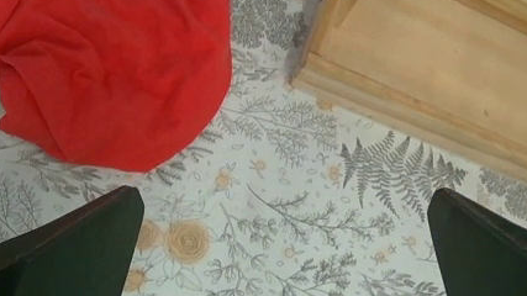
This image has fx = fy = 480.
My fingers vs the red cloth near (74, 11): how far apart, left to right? left by 7.6 in
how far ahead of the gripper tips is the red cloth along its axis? 10.9 in
